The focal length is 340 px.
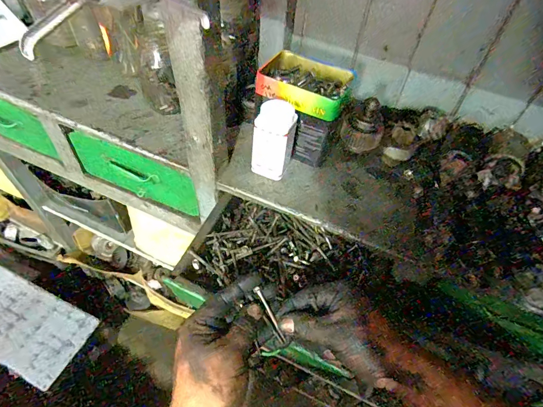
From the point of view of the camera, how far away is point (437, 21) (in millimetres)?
474

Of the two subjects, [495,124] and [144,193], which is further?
[144,193]

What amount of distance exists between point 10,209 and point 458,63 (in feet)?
4.811

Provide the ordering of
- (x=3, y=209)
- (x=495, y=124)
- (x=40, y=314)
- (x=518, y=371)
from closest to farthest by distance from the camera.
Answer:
(x=518, y=371) → (x=495, y=124) → (x=40, y=314) → (x=3, y=209)

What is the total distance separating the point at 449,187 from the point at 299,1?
355 mm

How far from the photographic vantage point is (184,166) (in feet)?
1.668

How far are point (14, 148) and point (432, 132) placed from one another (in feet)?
2.692

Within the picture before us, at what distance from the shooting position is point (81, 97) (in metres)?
0.593

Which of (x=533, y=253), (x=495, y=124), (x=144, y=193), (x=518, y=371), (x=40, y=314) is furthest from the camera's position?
(x=40, y=314)

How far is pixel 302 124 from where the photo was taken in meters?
0.480

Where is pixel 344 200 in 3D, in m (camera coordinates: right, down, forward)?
(0.107, -0.005, 0.498)

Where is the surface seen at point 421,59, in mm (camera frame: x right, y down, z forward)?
(229, -221, 517)

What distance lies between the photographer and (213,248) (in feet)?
1.596

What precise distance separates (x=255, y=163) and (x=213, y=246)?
0.135 m

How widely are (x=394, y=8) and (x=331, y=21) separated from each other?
0.093 metres

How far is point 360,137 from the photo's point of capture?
1.687 ft

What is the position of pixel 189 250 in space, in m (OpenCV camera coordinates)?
(-0.114, 0.066, 0.473)

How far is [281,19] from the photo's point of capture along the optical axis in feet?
1.652

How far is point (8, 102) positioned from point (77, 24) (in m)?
0.193

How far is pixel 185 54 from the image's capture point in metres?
0.345

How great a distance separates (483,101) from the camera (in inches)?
20.70

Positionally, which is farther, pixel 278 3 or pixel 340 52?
pixel 340 52

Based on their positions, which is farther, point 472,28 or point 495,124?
point 495,124
